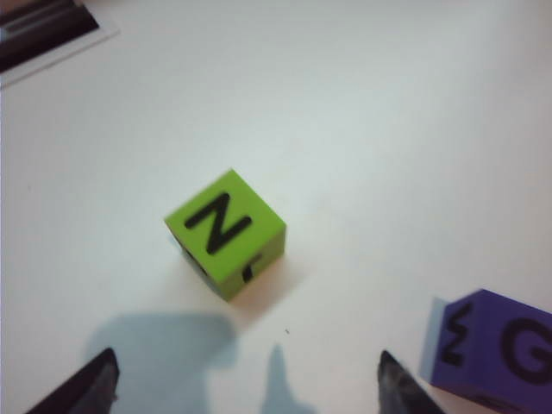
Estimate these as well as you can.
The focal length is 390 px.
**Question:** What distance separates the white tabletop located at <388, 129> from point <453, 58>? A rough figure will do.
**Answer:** Around 10cm

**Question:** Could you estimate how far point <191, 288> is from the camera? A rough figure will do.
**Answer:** Around 25cm

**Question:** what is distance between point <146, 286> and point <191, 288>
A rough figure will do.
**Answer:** Around 3cm

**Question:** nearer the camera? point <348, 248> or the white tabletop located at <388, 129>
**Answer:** Point <348, 248>

